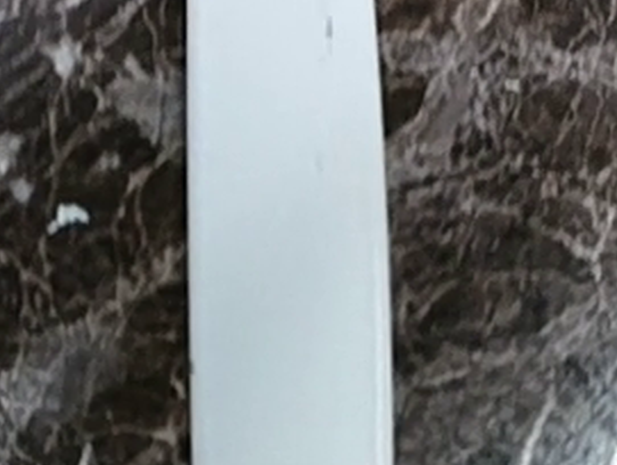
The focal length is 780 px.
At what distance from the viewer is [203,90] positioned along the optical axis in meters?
0.117

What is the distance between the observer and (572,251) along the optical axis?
120 millimetres

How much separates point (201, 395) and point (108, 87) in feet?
0.158

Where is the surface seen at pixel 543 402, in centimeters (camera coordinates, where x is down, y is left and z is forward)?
(2.5, -3.7, 11.5)

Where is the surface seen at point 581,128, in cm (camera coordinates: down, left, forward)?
(-1.8, -4.5, 12.3)

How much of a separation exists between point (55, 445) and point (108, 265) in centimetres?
2.7

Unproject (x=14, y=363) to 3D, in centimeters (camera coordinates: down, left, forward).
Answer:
(1.9, 4.3, 10.7)

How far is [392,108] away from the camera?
120 mm

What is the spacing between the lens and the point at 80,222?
112 mm

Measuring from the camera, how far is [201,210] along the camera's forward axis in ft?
0.373

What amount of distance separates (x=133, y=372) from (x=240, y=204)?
29 mm

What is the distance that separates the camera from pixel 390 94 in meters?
0.120

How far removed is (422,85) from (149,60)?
4.2 centimetres

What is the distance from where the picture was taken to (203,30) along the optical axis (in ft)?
0.387

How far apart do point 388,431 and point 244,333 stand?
0.026 m

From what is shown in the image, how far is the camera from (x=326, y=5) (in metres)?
0.121

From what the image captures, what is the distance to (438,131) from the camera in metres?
0.120

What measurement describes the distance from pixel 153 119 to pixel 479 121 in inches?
1.98
